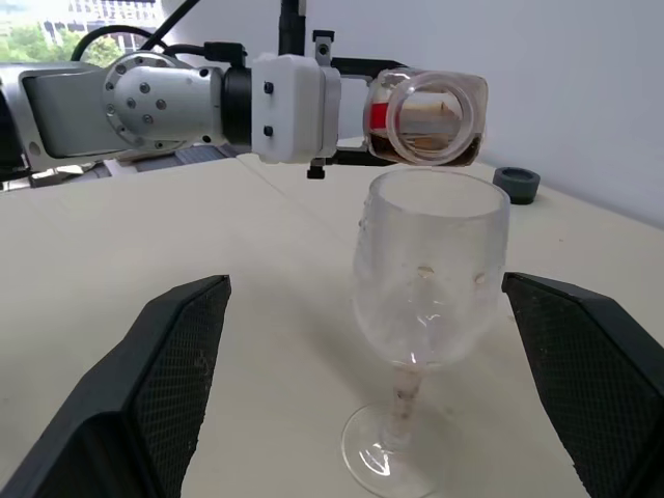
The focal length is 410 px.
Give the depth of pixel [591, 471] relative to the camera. 0.069m
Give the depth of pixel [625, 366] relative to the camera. 0.062m
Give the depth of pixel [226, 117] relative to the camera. 0.244m
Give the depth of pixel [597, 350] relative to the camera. 0.068m
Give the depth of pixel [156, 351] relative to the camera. 0.064m
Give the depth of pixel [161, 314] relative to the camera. 0.073m
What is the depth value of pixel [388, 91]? 0.201m
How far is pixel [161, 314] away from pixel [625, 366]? 0.077m
